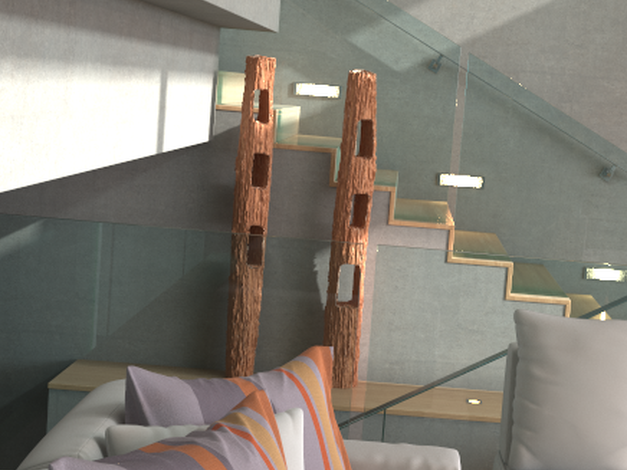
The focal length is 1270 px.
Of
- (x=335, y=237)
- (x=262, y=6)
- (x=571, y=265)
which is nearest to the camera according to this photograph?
(x=571, y=265)

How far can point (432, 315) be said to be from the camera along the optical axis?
181 inches

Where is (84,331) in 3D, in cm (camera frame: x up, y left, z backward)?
(-35, 82, -470)

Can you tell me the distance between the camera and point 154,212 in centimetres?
670

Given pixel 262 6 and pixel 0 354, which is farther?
pixel 262 6

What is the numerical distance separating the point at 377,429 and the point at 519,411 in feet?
2.89

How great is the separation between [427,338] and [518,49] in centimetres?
369

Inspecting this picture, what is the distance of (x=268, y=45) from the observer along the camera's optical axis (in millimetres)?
6647

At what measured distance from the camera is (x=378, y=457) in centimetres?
334

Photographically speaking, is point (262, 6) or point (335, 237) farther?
point (335, 237)

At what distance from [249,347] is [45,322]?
74 centimetres

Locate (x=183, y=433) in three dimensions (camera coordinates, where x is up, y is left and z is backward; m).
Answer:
(-0.43, 0.28, -2.78)

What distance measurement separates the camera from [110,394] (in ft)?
10.1

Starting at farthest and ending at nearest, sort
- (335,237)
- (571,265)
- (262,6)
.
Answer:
(335,237) > (262,6) > (571,265)

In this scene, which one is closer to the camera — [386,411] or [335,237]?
[386,411]

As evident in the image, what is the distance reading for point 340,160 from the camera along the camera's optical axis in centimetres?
669

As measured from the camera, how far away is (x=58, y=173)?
3.76 m

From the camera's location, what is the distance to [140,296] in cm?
467

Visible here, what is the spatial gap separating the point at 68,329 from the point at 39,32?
5.01ft

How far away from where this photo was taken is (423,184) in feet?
21.9

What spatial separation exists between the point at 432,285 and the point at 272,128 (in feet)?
7.34

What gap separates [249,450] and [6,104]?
1.19 meters

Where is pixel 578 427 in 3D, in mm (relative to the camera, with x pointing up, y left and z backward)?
(-593, -814, -3841)
